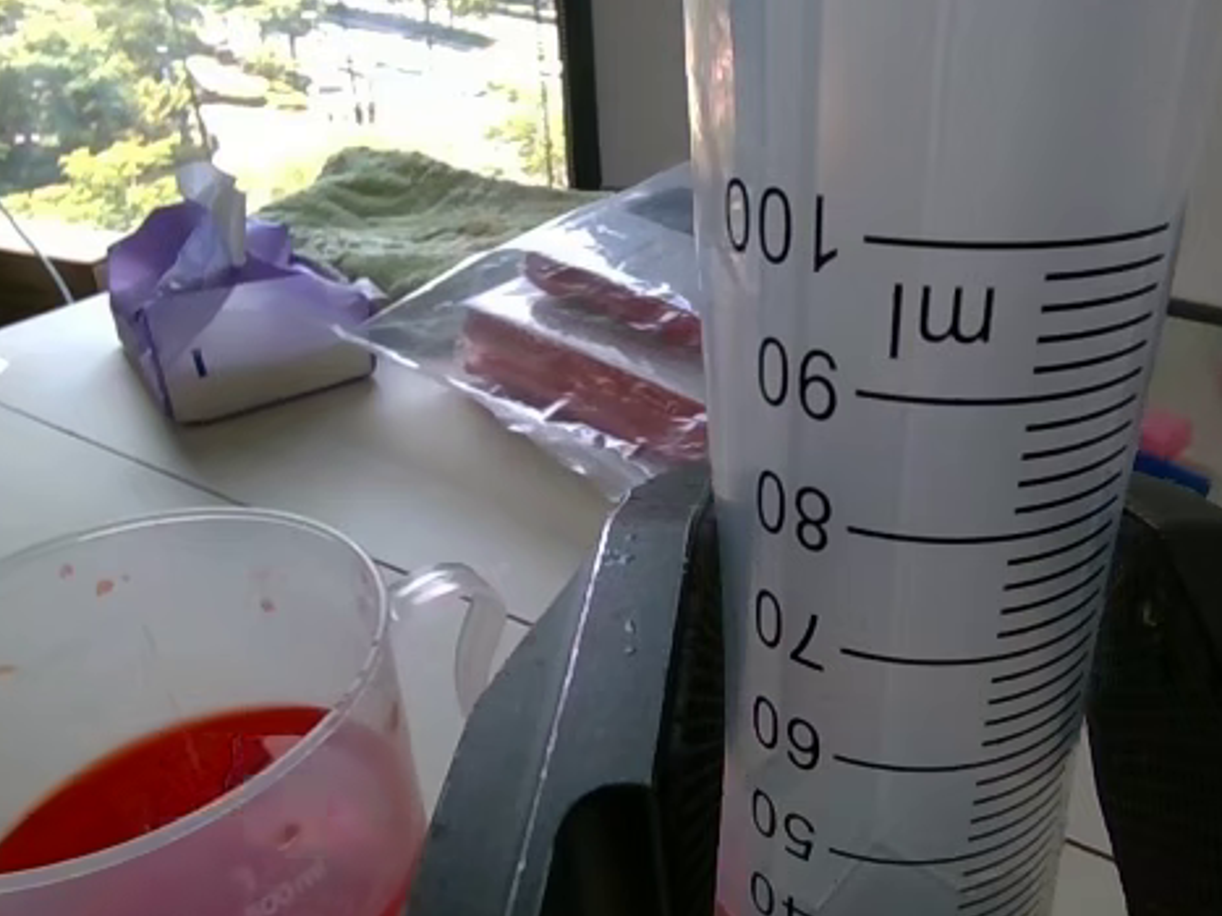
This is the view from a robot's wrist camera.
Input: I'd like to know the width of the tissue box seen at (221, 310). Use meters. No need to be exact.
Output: ~0.12 meters
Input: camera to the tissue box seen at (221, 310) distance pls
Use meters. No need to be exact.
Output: ~0.47 meters
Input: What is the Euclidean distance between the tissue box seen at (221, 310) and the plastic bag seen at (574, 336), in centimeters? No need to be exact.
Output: ~17 centimeters
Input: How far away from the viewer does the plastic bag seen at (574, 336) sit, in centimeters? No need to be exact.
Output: ~45 centimeters
